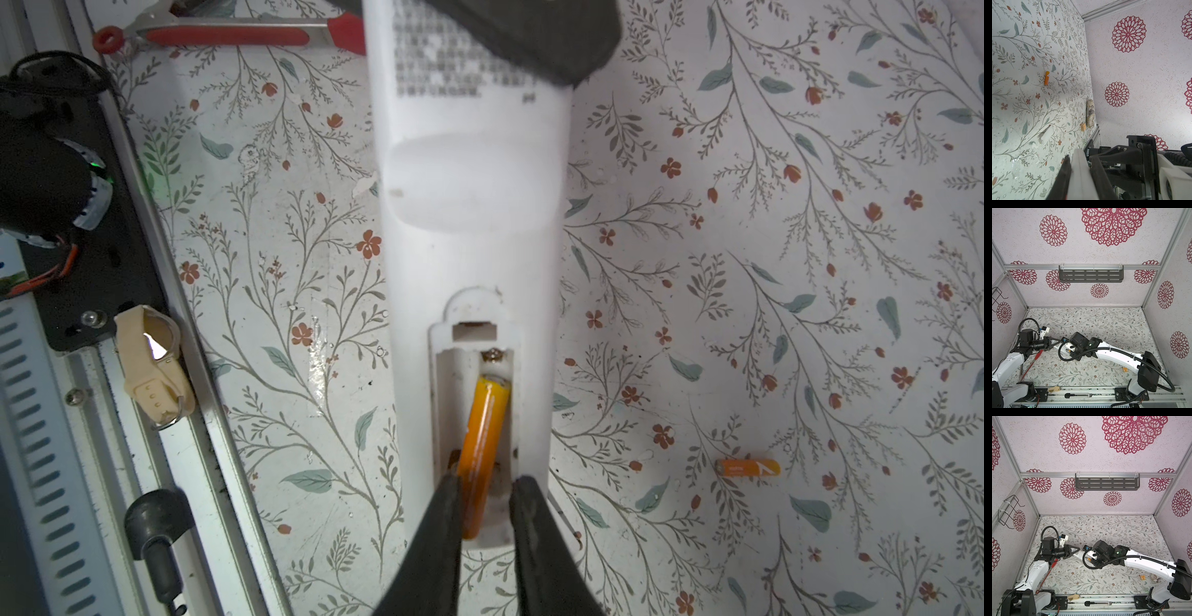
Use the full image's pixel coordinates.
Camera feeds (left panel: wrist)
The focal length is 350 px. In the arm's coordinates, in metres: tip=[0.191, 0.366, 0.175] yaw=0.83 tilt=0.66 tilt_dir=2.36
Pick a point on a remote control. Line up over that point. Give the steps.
Remote control: pixel (468, 213)
Spot straight below the gripper: (485, 494)
Gap right in the picture: about -0.006 m
Gap up in the picture: about 0.067 m
Picture right, in the arm's axes = (cos(yaw), sin(yaw)) = (cos(0.83), sin(0.83)) = (0.675, 0.738)
Picture up, in the arm's axes = (-sin(yaw), cos(yaw)) = (-0.738, 0.675)
Move = gap right * picture right + gap up * picture up = -0.006 * (0.675, 0.738) + 0.067 * (-0.738, 0.675) = (-0.053, 0.041) m
New position = tip + move = (0.191, 0.366) + (-0.053, 0.041) = (0.138, 0.407) m
Length of the move = sqrt((-0.053)^2 + 0.041^2) = 0.067 m
Lined up before moving (within 0.02 m)? 0.067 >= 0.02, so no
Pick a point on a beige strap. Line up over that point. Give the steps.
Beige strap: pixel (152, 367)
Spot straight below the gripper: (485, 494)
Gap right in the picture: about -0.200 m
Gap up in the picture: about 0.033 m
Picture right, in the arm's axes = (cos(yaw), sin(yaw)) = (cos(0.83), sin(0.83)) = (0.675, 0.738)
Picture up, in the arm's axes = (-sin(yaw), cos(yaw)) = (-0.738, 0.675)
Move = gap right * picture right + gap up * picture up = -0.200 * (0.675, 0.738) + 0.033 * (-0.738, 0.675) = (-0.159, -0.125) m
New position = tip + move = (0.191, 0.366) + (-0.159, -0.125) = (0.032, 0.241) m
Length of the move = sqrt((-0.159)^2 + (-0.125)^2) = 0.202 m
Lined up before moving (within 0.02 m)? 0.202 >= 0.02, so no
